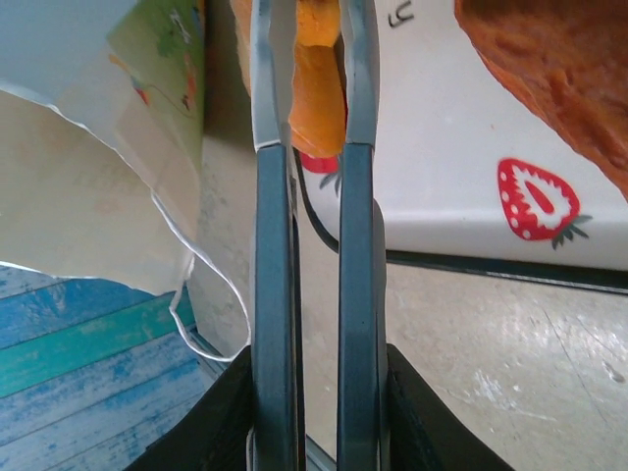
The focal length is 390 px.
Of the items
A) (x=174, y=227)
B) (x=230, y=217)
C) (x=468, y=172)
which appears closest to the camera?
(x=468, y=172)

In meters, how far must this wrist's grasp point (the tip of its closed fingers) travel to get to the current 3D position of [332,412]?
0.314

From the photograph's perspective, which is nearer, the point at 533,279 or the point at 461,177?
the point at 533,279

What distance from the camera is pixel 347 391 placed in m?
0.076

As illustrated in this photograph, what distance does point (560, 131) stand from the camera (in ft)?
0.402

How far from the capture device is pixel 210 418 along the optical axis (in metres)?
0.064

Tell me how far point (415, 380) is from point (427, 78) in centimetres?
15.9

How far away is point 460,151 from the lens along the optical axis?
18.5 cm

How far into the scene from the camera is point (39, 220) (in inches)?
12.40

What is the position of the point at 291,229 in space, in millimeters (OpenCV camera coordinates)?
(-5, -1, 88)

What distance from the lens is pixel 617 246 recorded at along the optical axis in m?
0.141

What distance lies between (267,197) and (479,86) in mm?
130

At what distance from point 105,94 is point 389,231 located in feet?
0.617

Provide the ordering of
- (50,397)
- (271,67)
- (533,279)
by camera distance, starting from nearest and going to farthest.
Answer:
(271,67) < (533,279) < (50,397)

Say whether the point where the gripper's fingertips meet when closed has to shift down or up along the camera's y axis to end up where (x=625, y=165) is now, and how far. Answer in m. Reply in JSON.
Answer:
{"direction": "up", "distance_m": 0.052}

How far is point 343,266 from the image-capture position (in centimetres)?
8.1

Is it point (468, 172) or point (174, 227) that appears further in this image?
point (174, 227)

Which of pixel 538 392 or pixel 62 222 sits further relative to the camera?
pixel 62 222

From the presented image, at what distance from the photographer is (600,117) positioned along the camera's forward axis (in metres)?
0.107

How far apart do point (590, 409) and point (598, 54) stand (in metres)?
0.151

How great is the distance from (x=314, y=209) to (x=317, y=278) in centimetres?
7.3

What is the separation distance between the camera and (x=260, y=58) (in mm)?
93

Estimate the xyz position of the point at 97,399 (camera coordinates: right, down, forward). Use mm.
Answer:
(-406, 312, 713)

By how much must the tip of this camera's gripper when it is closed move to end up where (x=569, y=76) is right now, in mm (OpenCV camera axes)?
(71, -77, 12)

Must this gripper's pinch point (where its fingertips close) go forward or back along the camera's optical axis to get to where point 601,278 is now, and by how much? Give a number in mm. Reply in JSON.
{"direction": "forward", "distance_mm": 44}

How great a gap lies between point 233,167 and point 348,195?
13.68 inches

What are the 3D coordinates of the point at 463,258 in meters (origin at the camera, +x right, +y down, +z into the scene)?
(0.074, 0.012, 0.189)
